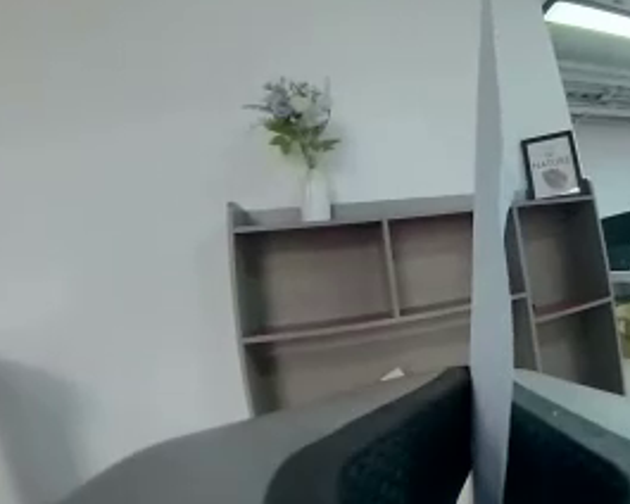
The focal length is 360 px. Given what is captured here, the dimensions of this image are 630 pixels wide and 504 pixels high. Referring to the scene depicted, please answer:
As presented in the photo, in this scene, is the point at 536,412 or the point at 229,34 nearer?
the point at 536,412

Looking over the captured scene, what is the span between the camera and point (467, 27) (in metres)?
0.940

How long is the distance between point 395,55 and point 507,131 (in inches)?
16.11

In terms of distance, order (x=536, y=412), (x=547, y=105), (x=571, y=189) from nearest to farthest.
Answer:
(x=536, y=412)
(x=571, y=189)
(x=547, y=105)

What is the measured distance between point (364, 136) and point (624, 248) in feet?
11.055

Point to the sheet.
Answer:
(483, 257)

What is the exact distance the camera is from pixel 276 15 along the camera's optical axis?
0.965 metres

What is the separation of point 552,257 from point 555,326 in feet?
0.664

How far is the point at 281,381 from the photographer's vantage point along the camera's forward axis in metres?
0.891

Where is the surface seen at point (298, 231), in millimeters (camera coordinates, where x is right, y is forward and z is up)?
(-41, 912, 49)

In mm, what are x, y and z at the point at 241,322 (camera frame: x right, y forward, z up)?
(-151, 780, -142)

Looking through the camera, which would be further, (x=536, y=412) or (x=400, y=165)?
(x=400, y=165)

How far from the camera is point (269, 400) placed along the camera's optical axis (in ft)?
2.889

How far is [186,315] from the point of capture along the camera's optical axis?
36.30 inches

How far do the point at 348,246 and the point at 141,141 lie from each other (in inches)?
23.88

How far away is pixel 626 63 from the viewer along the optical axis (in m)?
2.540

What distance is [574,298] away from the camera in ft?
2.777

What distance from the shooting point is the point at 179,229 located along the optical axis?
3.072ft
